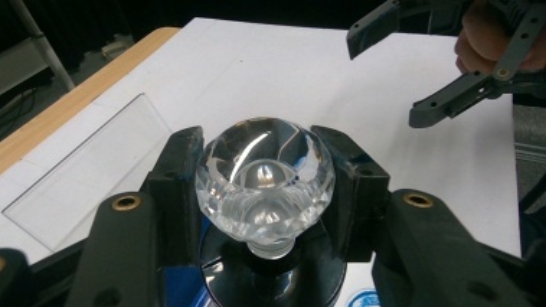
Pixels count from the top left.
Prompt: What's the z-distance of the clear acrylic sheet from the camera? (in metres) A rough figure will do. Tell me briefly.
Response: The estimated depth of the clear acrylic sheet from the camera is 0.22 m.

